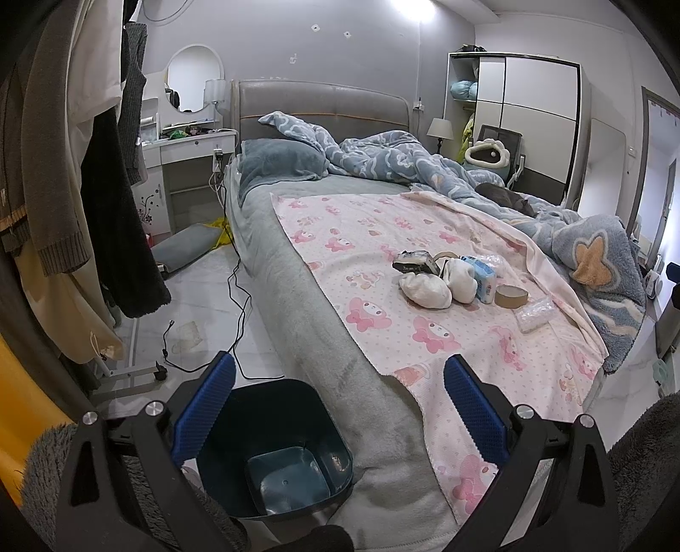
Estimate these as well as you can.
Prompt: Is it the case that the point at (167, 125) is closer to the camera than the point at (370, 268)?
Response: Nope.

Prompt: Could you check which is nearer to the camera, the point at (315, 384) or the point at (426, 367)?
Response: The point at (426, 367).

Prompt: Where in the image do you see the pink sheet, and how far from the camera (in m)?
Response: (383, 238), 0.543 meters

